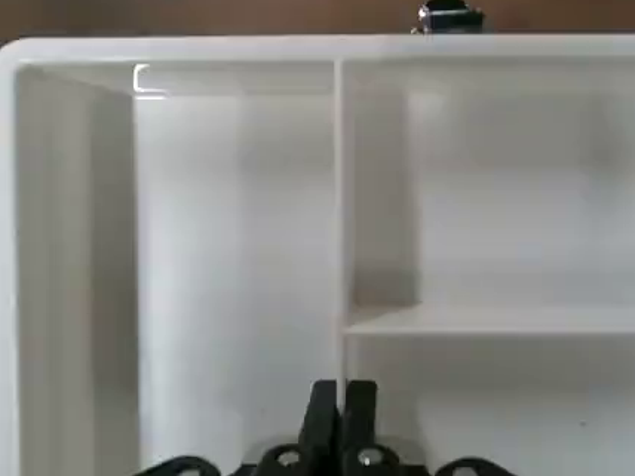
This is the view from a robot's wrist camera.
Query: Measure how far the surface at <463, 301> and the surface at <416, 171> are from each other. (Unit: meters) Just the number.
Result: 0.042
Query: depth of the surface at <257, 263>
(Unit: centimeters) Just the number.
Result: 17.5
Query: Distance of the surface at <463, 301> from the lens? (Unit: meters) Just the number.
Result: 0.173
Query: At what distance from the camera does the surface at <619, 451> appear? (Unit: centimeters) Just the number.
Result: 17.1
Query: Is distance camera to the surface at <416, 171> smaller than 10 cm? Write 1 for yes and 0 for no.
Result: 0
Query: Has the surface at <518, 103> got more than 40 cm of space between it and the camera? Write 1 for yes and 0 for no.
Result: 0
